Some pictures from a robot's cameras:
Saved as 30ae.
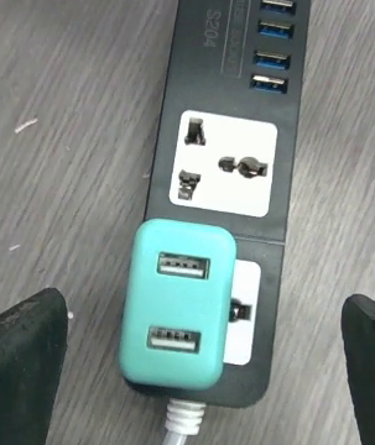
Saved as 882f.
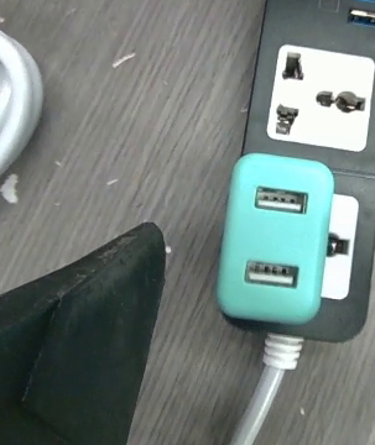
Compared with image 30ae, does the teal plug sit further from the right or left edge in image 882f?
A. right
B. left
B
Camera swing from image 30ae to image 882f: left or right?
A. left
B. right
A
